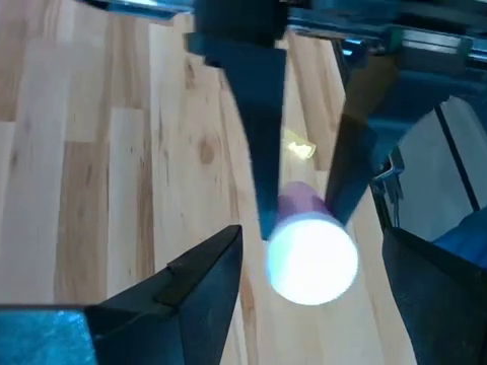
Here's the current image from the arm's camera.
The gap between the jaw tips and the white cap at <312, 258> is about 6 mm.
